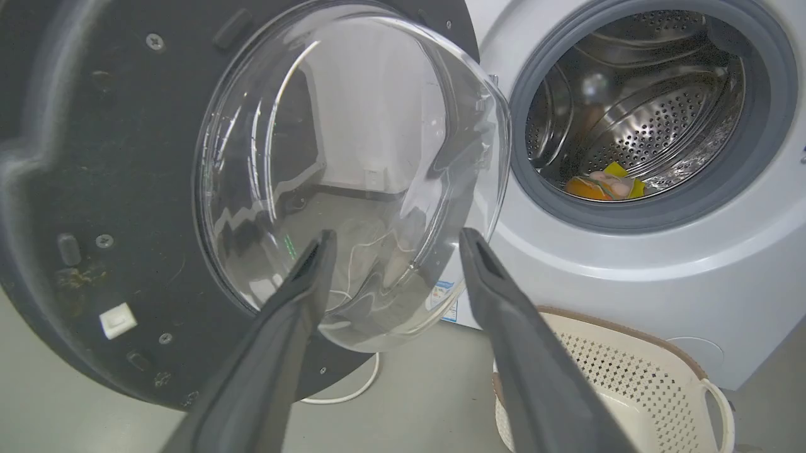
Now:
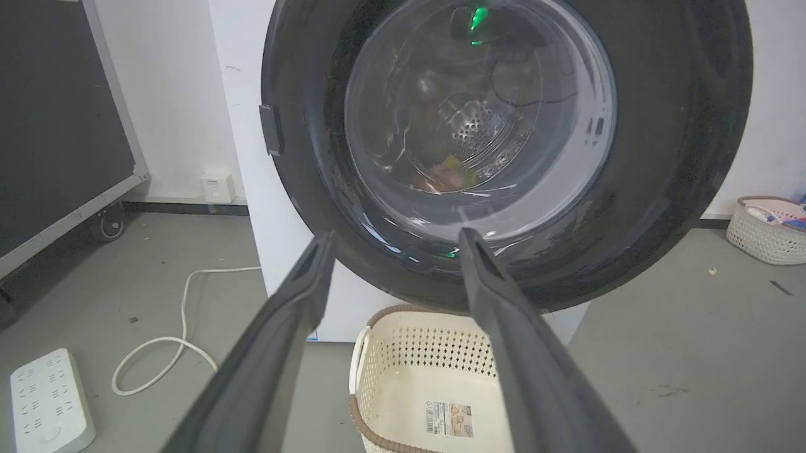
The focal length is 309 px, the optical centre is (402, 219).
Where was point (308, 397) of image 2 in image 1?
[445, 368]
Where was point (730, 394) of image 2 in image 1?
out of view
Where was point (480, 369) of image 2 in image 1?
[621, 388]
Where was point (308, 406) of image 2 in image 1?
[445, 376]
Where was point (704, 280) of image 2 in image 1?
out of view
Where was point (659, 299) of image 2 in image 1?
out of view
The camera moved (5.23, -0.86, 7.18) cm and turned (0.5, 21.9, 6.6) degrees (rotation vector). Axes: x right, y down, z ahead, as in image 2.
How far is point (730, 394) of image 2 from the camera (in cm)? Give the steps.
Same point in image 1: out of view, so can't triangulate
Depth ≈ 58.3 cm
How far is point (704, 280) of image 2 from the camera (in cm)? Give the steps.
Same point in image 1: out of view, so can't triangulate
Depth ≈ 88.3 cm
